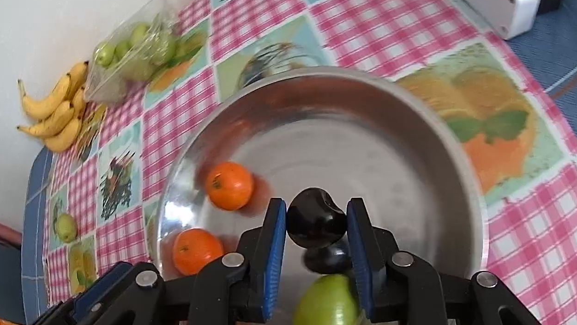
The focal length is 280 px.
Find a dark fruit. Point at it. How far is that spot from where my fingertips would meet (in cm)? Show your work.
Where the fingertips would meet: pixel (315, 212), depth ≈ 12.9 cm
Dark fruit: pixel (315, 221), depth ≈ 11.6 cm
Ahead = object depth - fingertip depth = 11.6 - 12.9 = -1.3 cm
Right of the fingertips ≈ 0.0 cm
Down from the fingertips ≈ 0.1 cm
Distance = √(ahead² + right² + down²) = √((-1.3)² + 0.0² + 0.1²) = 1.3 cm
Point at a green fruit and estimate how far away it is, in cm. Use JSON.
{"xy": [326, 315], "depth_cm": 13.1}
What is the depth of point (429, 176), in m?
0.163
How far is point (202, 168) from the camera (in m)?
0.228
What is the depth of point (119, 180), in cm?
30.1
